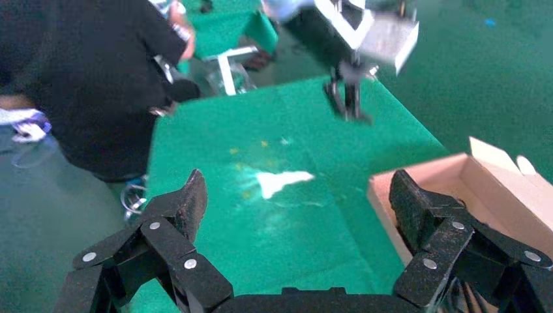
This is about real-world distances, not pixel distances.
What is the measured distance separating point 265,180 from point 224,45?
1303 mm

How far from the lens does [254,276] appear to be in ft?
1.346

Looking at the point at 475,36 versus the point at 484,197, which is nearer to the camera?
the point at 484,197

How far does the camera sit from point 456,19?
2601 mm

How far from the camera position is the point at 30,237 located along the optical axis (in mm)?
1473

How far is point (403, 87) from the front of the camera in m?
1.993

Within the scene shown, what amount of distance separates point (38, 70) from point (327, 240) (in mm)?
846

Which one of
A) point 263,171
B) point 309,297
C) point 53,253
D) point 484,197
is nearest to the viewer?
point 309,297

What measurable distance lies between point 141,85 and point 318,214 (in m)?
0.755

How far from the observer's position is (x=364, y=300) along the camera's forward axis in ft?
0.226

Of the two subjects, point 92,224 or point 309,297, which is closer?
point 309,297

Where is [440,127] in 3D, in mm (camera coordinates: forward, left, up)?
(1680, -963, 191)

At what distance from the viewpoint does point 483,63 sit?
6.775 feet

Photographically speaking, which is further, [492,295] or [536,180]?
[536,180]

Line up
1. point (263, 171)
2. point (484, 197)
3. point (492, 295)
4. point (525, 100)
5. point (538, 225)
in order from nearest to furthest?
point (492, 295)
point (538, 225)
point (484, 197)
point (263, 171)
point (525, 100)

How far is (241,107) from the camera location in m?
0.728

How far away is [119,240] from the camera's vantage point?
9.5 centimetres

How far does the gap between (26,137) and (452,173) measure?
2.725 metres

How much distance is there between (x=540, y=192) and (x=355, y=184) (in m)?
0.274

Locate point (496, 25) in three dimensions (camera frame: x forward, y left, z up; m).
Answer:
(2.434, -1.887, 1.158)

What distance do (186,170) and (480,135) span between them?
1676mm

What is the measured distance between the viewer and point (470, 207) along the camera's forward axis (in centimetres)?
45.1

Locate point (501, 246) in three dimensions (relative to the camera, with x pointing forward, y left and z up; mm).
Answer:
(90, -72, -28)
